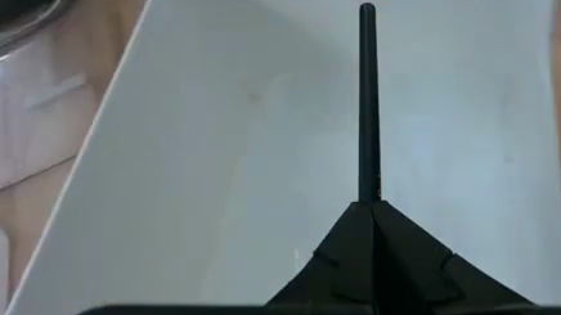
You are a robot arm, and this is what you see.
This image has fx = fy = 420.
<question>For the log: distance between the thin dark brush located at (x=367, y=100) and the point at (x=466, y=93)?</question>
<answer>0.085 m</answer>
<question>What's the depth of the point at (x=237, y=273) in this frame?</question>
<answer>0.189 m</answer>
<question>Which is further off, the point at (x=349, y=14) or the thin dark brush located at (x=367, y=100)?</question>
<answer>The point at (x=349, y=14)</answer>
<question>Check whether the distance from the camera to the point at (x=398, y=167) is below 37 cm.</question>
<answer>Yes</answer>
